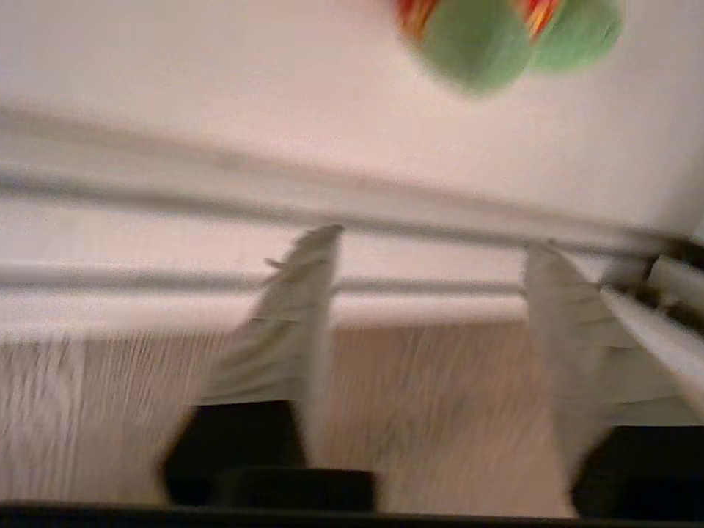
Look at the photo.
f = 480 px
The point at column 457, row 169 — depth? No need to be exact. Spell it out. Two hundred ninety-seven millimetres.
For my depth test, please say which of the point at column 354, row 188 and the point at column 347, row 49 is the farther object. The point at column 354, row 188.
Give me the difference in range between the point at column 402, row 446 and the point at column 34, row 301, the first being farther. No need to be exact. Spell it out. Three hundred eleven millimetres.
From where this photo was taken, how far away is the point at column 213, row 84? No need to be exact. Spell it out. Two hundred four millimetres.
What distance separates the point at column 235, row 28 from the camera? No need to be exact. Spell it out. One hundred ninety-eight millimetres.
